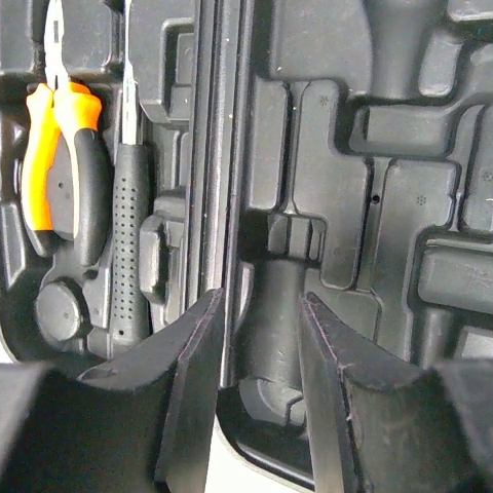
With respect to the fingers, the pliers are located on the left.
The screwdriver @ (130, 317) sits 21 cm from the camera.
The fingertips would draw even with the pliers after a forward move of 10 cm.
With respect to the fingers, the screwdriver @ (130, 317) is located on the left.
The forward distance from the fingertips along the tool axis to the moulded tool case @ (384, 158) is 4 cm.
The left/right displacement of the moulded tool case relative to the tool tip is 5 cm right.
